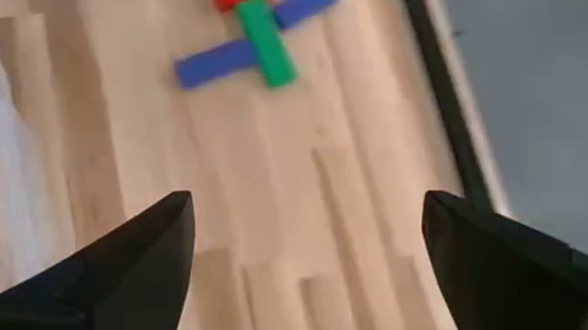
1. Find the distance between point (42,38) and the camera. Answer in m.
0.417 meters
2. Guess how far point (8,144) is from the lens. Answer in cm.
39.7 centimeters
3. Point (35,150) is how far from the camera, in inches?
15.8 inches
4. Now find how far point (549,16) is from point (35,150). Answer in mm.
1714 millimeters
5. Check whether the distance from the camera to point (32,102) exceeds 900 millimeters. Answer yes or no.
no
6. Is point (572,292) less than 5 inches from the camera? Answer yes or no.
yes
